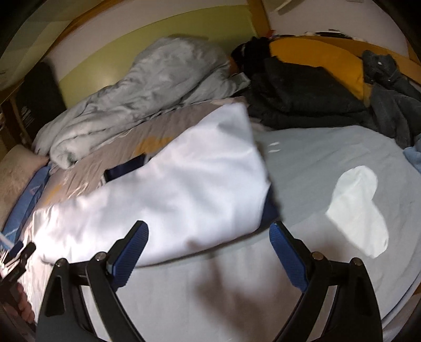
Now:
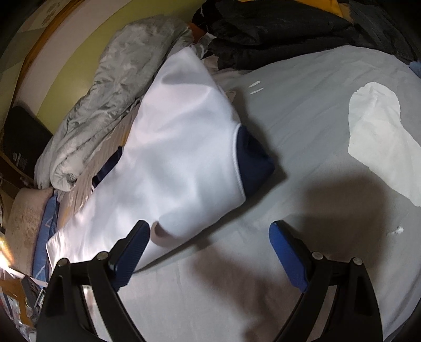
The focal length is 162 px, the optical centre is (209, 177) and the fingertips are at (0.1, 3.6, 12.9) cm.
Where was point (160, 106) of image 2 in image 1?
[208, 143]
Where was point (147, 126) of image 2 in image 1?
[188, 152]
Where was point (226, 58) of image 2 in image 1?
[258, 112]
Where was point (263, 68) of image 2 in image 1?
[284, 131]
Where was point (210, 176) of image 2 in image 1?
[243, 211]
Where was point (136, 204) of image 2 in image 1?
[168, 213]
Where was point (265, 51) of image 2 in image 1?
[290, 117]
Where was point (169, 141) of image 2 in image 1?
[208, 173]
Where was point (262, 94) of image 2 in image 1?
[277, 155]
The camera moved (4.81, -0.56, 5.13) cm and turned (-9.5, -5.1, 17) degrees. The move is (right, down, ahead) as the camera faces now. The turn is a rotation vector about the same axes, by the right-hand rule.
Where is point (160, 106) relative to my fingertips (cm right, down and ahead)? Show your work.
Match in image 1: (208, 143)
Lens distortion: too large to triangulate
Depth ≈ 15.0 cm
Right of the camera ≈ -5.0 cm
Down from the camera ≈ -7.4 cm
Offset = (right, down, depth) - fingertips = (-5.0, -7.4, 15.0) - (0.1, 3.6, 12.9) = (-5.1, -11.0, 2.1) cm
If I closed now, would that point be between the fingertips? no
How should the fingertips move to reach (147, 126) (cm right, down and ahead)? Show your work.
Match in image 1: (188, 152)
Lens distortion: too large to triangulate
Depth ≈ 17.3 cm
Right of the camera ≈ -7.2 cm
Down from the camera ≈ -6.0 cm
Offset = (right, down, depth) - fingertips = (-7.2, -6.0, 17.3) - (0.1, 3.6, 12.9) = (-7.3, -9.6, 4.4) cm
If I closed now, would that point be between the fingertips? no
